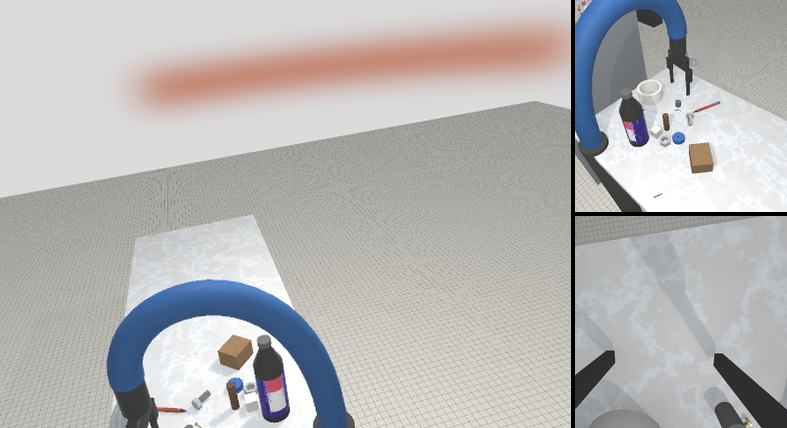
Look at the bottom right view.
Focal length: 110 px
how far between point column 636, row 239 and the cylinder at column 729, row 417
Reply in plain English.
Somewhere around 185 mm.
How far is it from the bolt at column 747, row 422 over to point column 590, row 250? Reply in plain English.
Roughly 233 mm in a straight line.
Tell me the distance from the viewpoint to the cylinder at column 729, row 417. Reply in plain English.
About 111 mm from the camera.
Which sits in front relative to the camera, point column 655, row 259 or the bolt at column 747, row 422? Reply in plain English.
Point column 655, row 259 sits closer.
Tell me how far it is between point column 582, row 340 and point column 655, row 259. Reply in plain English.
roughly 106 mm
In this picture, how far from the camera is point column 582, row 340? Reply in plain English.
Looks like 94 mm.
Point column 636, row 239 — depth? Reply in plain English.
That's 89 mm.
